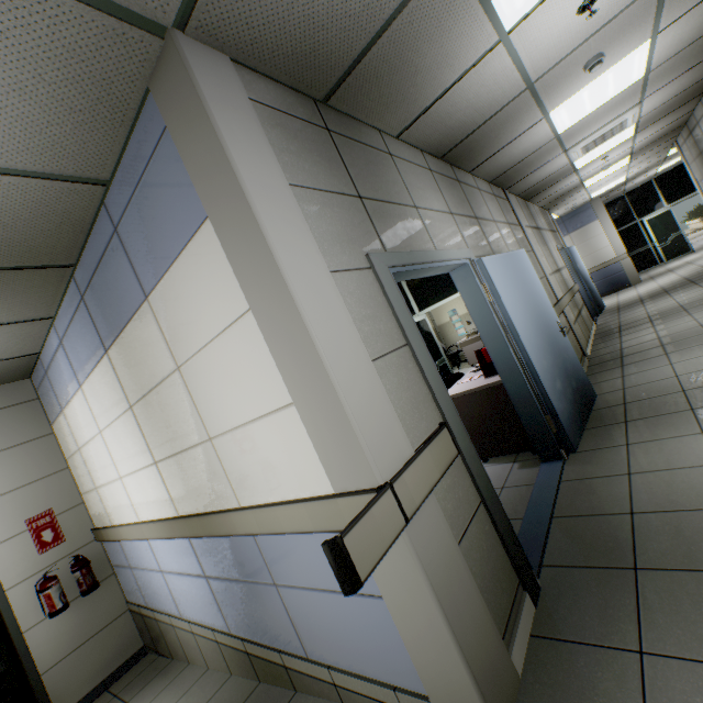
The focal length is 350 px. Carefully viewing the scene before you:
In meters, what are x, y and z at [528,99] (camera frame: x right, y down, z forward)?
(1.76, -2.50, 3.49)

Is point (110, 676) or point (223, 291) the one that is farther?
point (110, 676)

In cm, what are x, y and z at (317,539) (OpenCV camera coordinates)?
(-18, 99, 184)

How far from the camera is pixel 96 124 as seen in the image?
1.77 meters

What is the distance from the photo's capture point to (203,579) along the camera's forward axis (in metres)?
2.89

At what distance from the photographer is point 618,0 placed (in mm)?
2662

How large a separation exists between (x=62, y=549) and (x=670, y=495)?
243 inches

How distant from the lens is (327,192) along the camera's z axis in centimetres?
199

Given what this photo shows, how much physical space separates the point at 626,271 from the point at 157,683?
1562cm

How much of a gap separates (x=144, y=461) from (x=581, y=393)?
449cm

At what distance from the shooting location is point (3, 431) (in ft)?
14.2

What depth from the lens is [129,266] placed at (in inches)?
91.4

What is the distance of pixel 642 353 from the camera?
5.16 metres

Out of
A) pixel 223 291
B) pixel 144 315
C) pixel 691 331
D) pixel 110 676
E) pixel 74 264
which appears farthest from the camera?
pixel 691 331

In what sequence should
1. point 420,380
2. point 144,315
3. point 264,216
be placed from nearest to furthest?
point 264,216
point 420,380
point 144,315

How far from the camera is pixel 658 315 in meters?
6.77

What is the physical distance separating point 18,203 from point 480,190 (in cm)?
485

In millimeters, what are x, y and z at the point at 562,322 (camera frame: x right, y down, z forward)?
(3435, -473, 5711)

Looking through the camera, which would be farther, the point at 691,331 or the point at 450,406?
the point at 691,331

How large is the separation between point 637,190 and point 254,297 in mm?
18218

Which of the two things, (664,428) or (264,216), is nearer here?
(264,216)

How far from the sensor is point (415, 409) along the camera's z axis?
1848 mm

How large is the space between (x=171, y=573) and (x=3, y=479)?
2657 millimetres
